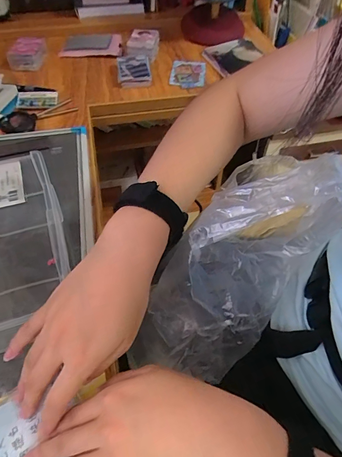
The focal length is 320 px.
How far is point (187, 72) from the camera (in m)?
0.687
